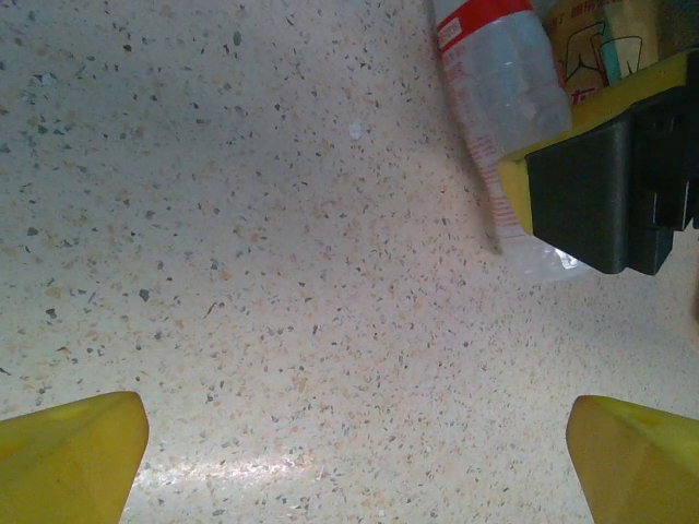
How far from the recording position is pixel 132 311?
0.487 ft

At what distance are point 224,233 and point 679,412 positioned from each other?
1.700ft

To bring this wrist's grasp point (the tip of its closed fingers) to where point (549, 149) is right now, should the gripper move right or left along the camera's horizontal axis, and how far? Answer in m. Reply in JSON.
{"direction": "right", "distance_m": 0.074}

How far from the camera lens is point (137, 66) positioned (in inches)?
5.76

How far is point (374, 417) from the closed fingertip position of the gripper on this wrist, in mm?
127

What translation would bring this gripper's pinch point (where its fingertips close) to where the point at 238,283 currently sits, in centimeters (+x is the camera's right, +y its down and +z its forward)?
(-4.6, -2.5, 7.7)

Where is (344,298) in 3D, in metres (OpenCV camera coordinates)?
(-0.002, 0.017, 0.199)

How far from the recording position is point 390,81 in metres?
0.21

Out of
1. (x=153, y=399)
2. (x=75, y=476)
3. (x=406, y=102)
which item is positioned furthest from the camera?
(x=406, y=102)

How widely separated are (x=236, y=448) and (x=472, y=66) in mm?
203

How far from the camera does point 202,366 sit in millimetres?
163

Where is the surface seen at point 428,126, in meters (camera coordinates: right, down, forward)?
(0.042, -0.072, 0.226)

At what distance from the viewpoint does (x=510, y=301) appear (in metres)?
0.27

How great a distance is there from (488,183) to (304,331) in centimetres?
12.7

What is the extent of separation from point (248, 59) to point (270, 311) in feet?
0.34

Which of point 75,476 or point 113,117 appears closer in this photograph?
point 75,476

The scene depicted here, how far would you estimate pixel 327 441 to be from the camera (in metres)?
0.20

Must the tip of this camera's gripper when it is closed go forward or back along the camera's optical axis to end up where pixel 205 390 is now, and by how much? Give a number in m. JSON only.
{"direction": "forward", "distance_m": 0.071}

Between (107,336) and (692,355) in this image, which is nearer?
(107,336)

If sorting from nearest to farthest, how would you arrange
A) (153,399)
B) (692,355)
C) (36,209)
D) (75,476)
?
(75,476)
(36,209)
(153,399)
(692,355)

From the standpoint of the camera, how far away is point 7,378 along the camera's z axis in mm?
129

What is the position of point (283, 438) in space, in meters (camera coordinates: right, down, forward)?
(-0.029, 0.077, 0.183)

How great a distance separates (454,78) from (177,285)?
16.7 cm

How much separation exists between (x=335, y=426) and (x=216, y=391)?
62 millimetres

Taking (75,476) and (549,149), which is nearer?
(75,476)

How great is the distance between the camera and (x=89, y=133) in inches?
5.48

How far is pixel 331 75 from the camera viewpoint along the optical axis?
0.19 meters
